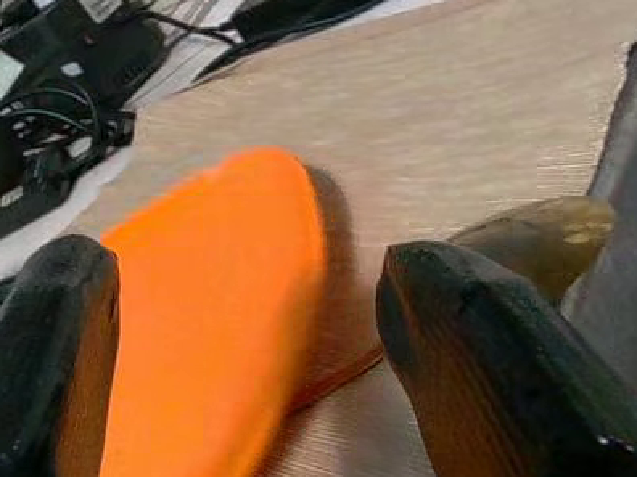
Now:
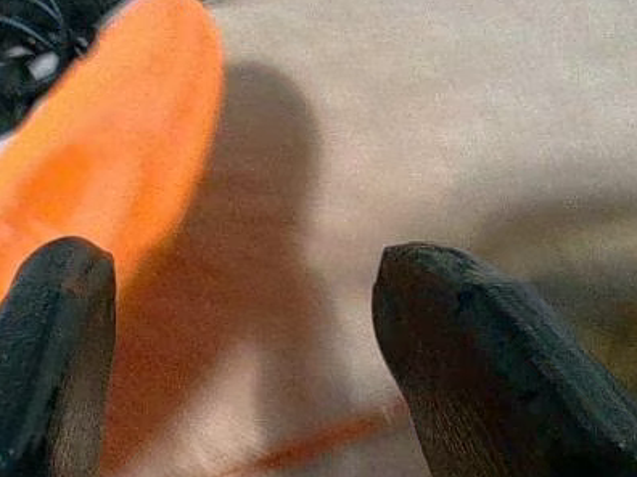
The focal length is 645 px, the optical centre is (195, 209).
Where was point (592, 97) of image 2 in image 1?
[510, 115]
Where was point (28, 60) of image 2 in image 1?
[65, 143]
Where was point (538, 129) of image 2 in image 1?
[472, 144]
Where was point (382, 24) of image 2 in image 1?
[357, 78]
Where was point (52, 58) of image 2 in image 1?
[87, 139]
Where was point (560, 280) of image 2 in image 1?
[486, 246]
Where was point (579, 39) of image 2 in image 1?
[501, 73]
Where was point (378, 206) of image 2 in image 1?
[361, 217]
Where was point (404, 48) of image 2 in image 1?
[375, 96]
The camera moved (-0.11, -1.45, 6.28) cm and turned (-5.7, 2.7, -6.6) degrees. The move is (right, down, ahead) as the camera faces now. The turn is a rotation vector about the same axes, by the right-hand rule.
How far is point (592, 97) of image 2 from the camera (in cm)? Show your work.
Match in image 1: (510, 115)
Lens distortion: too large to triangulate
Depth ~ 18.6 cm
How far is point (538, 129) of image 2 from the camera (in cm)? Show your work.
Match in image 1: (472, 144)
Lens distortion: small
Corrected for the turn = (472, 144) rotated by (5.7, -2.7, 6.6) degrees = (449, 111)
Shift in x = 449 - 538 = -89 px
Pixels from centre = 449 - 195 = 254 px
Depth = (focal length * move right - pixels from centre * move ahead) / shift = (645 * (-0.11) - 254 * 6.28) / (-89) = (-70.95 - 1595.12) / (-89) = -1666.07 / (-89) = 18.7 cm
